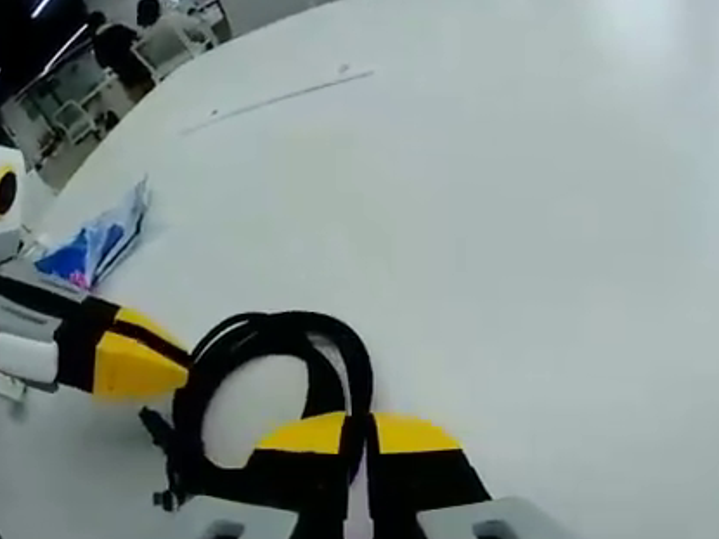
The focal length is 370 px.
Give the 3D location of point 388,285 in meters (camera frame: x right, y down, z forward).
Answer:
(0.015, 0.008, 0.189)

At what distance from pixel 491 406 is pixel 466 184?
134mm

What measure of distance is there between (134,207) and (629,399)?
41.6 cm

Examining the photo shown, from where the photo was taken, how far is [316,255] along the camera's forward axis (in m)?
0.219

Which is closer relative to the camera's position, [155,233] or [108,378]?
[108,378]

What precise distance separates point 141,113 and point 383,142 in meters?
0.759

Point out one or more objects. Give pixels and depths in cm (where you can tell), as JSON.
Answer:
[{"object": "cable", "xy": [262, 383]}, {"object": "blue packet", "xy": [97, 246], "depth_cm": 29.0}]

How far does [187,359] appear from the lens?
0.178m

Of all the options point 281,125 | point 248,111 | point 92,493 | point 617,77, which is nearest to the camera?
point 92,493

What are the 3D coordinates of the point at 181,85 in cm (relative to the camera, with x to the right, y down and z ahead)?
(-42.7, -43.6, 72.2)

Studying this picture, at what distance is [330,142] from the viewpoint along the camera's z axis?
295mm

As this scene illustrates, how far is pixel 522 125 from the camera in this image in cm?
23.2

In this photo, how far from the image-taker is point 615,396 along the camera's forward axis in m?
0.116

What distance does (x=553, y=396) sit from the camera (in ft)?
0.420

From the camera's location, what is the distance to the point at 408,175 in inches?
9.31

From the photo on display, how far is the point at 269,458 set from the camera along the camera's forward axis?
0.244 ft

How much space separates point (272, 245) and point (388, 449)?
18.0cm

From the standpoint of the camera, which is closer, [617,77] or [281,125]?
[617,77]
